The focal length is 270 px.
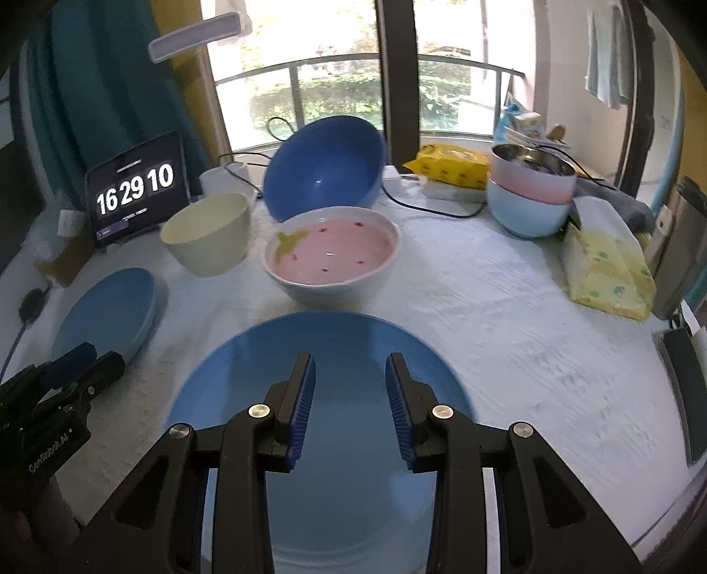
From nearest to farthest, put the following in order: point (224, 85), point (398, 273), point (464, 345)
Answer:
point (464, 345) < point (398, 273) < point (224, 85)

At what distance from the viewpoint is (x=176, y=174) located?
1.289 ft

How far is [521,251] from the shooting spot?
27.8 centimetres

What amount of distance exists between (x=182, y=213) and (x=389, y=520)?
38.6 centimetres

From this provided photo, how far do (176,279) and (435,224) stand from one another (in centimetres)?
34.5

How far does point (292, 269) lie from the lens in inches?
10.21

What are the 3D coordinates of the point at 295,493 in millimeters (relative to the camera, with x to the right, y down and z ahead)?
(-33, 124, 128)

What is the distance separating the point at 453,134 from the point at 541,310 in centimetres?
203.6

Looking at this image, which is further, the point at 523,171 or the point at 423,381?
the point at 523,171

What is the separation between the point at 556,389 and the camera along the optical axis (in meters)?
0.155

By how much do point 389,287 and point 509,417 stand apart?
0.522 feet

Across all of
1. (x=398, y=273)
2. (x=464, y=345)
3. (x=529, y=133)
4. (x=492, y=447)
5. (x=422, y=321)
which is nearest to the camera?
(x=492, y=447)

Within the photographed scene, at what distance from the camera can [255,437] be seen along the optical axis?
2.61 inches

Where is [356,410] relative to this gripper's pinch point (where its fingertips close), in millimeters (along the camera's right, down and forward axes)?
(3, 43, 37)

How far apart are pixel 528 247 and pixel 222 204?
397mm

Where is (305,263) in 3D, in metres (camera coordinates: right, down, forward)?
(-0.045, -0.025, 0.270)

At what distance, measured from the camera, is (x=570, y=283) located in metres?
0.218

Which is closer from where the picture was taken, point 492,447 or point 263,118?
point 492,447

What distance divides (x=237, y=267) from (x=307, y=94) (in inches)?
70.30

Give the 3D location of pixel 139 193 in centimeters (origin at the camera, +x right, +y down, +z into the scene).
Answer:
(-39.8, -18.0, 37.6)

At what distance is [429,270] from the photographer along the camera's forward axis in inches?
10.68

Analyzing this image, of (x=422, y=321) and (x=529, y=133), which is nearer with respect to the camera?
(x=422, y=321)

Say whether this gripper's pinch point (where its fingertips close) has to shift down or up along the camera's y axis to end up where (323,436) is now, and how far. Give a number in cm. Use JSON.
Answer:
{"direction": "down", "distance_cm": 5.8}

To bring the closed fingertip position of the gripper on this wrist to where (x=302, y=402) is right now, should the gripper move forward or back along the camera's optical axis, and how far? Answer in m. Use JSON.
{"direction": "back", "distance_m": 0.043}

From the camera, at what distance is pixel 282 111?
1.582 metres

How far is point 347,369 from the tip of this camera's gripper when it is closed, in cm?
6.1

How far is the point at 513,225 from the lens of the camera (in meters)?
0.284
